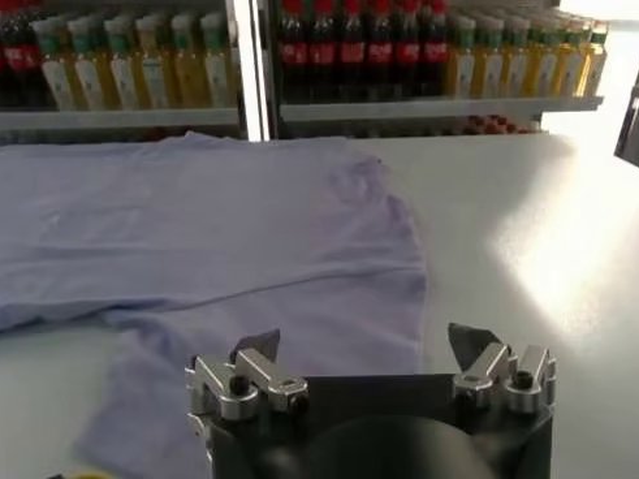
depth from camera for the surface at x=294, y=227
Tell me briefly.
I'd say 39.0 centimetres.

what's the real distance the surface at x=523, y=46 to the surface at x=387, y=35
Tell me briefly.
roughly 35.8 centimetres

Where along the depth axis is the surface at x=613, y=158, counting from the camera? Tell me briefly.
Looks like 52.8 centimetres.

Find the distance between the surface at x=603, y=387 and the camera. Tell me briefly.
Roughly 22.5 centimetres from the viewpoint.

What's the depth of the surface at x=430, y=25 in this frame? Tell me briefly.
It's 103.5 centimetres away.

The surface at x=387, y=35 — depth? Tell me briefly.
The camera is 104.3 centimetres from the surface at x=387, y=35.

